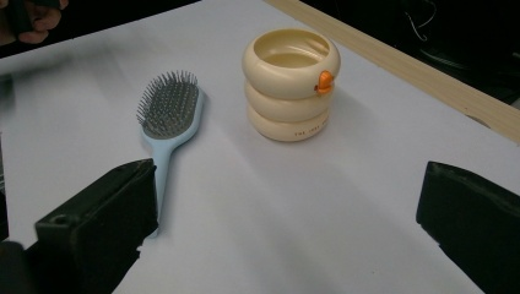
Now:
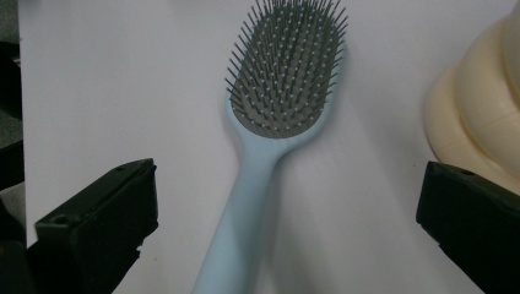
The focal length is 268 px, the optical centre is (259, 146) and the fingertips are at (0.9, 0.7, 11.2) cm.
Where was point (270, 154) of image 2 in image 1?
[166, 147]
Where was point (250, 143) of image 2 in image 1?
[155, 145]
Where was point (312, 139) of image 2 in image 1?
[191, 136]
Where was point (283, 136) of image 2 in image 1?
[173, 136]
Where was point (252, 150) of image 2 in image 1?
[156, 148]
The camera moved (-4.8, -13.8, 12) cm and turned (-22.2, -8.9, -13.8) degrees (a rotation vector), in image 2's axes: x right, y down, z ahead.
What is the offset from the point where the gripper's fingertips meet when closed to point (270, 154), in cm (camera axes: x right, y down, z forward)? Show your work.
Match in image 1: (166, 147)
Lens distortion: small
Without the rotation = (166, 147) rotated by (22.2, 8.9, 13.8) degrees = (220, 22)
Disparity in y = 22 - 154 = -132 px
Pixels from centre = 22 - 146 = -124 px
Depth = (focal length * move down - pixels from centre * move ahead) / disparity = (268 * (-13.8) - (-124) * 12) / (-132) = (-3698.4 - (-1488)) / (-132) = -2210.4 / (-132) = 16.7 cm
Right of the camera = (x - centre x) * depth / focal length = (270 - 259) * 16.7 / 268 = 0.7 cm
Down from the camera = (y - centre y) * depth / focal length = (154 - 146) * 16.7 / 268 = 0.5 cm
Offset = (right, down, depth) - fingertips = (0.7, 0.5, 16.7) - (0.9, 0.7, 11.2) = (-0.2, -0.2, 5.5) cm
Would closing now pinch that exact spot? no
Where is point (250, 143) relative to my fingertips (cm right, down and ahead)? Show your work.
Match in image 1: (155, 145)
Lens distortion: small
Without the rotation = (155, 145) rotated by (22.2, 8.9, 13.8) degrees = (209, 17)
Disparity in y = 17 - 143 = -126 px
Pixels from centre = 17 - 146 = -129 px
Depth = (focal length * move down - pixels from centre * move ahead) / disparity = (268 * (-13.8) - (-129) * 12) / (-126) = (-3698.4 - (-1548)) / (-126) = -2150.4 / (-126) = 17.1 cm
Right of the camera = (x - centre x) * depth / focal length = (250 - 259) * 17.1 / 268 = -0.6 cm
Down from the camera = (y - centre y) * depth / focal length = (143 - 146) * 17.1 / 268 = -0.2 cm
Offset = (right, down, depth) - fingertips = (-0.6, -0.2, 17.1) - (0.9, 0.7, 11.2) = (-1.5, -0.9, 5.9) cm
Would closing now pinch that exact spot? no
